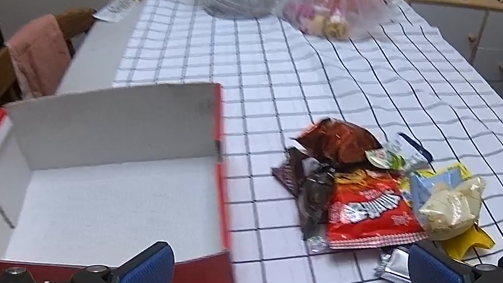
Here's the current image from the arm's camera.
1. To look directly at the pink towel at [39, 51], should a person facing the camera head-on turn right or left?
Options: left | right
right
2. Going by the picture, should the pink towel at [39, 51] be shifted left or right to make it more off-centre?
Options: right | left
left
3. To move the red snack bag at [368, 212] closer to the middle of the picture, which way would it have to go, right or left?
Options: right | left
left
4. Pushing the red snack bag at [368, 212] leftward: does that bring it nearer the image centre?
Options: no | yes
yes
